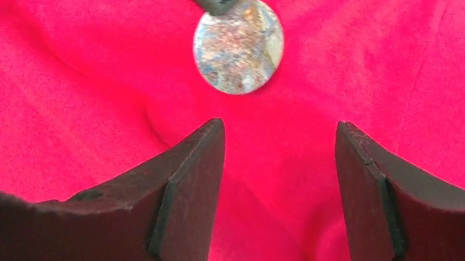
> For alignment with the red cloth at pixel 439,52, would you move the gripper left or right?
Right.
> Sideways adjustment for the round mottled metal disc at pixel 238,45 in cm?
1.8 cm left.
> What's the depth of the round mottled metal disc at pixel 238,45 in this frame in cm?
16.5 cm.
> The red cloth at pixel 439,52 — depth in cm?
20.7 cm.
